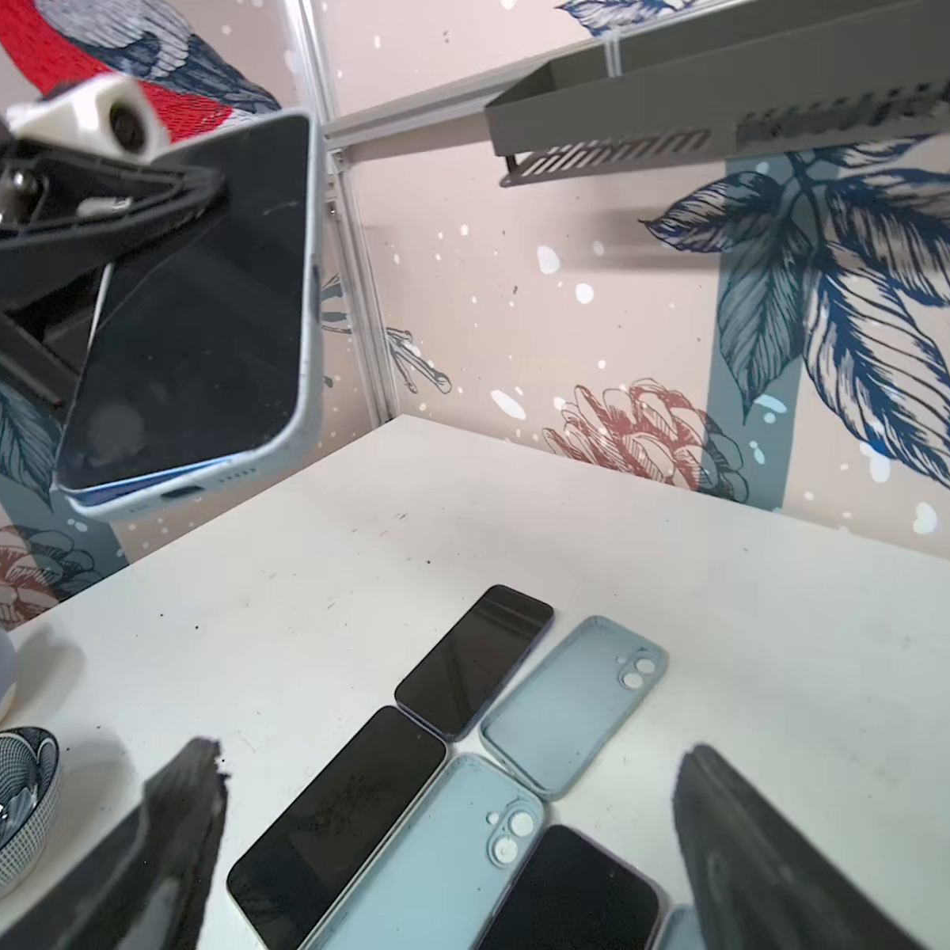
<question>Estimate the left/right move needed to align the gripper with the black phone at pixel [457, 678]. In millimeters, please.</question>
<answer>8 mm right</answer>
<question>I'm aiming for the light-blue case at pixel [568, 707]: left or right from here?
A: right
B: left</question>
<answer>A: right</answer>
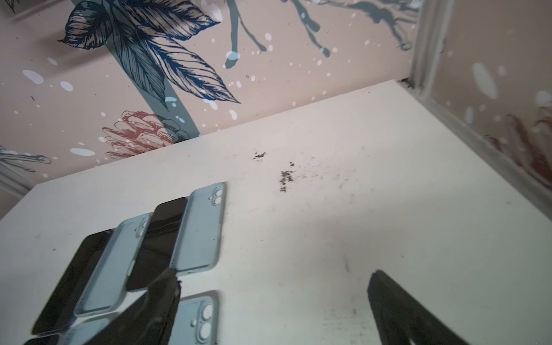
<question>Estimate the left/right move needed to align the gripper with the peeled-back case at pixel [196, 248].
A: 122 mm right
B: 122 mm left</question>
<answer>B: 122 mm left</answer>
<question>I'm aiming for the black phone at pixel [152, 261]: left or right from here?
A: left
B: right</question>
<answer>A: left</answer>
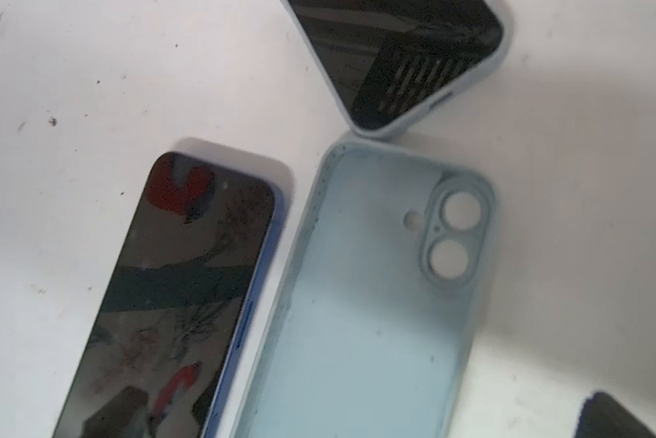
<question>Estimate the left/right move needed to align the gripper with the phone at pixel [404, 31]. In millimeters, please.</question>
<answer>19 mm right</answer>
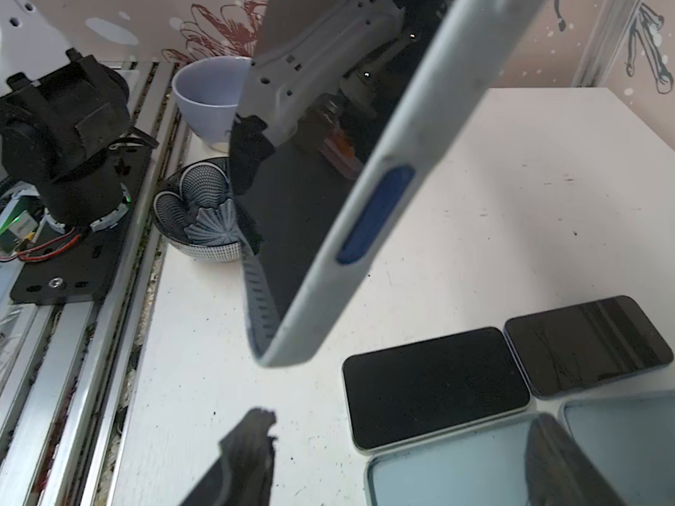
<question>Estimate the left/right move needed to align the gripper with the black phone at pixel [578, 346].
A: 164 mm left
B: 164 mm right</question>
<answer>B: 164 mm right</answer>
